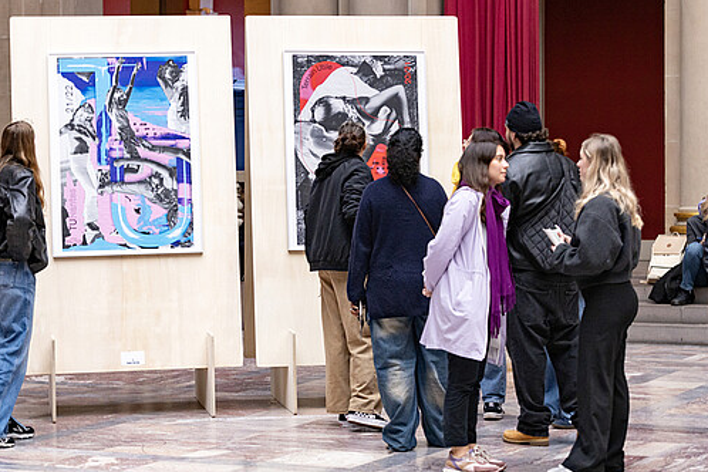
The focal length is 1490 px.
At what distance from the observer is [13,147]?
8358mm

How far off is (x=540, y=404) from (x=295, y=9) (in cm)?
1002

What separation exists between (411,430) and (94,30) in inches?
133

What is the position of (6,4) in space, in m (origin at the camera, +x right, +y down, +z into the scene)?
(-4.35, -2.89, 18.57)

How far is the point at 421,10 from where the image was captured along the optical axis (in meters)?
16.7

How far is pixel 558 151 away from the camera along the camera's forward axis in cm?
903

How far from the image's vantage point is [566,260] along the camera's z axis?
22.9ft

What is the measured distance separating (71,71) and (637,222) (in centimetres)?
398

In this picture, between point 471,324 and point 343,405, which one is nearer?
point 471,324

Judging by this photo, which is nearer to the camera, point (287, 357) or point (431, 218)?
point (431, 218)

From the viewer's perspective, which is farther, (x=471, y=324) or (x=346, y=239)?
(x=346, y=239)

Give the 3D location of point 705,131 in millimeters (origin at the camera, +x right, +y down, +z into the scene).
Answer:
(3446, -1024, 14624)

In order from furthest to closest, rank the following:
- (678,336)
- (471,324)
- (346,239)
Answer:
1. (678,336)
2. (346,239)
3. (471,324)

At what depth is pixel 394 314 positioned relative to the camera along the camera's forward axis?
7.74 metres

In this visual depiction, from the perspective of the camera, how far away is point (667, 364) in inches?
468

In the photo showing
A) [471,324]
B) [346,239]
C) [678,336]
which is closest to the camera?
[471,324]

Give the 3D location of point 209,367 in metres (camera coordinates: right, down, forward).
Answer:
(-0.91, 0.83, 9.40)

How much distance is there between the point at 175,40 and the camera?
9480 mm

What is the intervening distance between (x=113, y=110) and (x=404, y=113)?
1.86 m

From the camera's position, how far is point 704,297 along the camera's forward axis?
45.8ft

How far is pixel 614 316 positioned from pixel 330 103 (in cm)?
312

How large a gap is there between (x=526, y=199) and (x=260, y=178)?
2.06 meters

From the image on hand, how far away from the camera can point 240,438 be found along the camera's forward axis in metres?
8.49
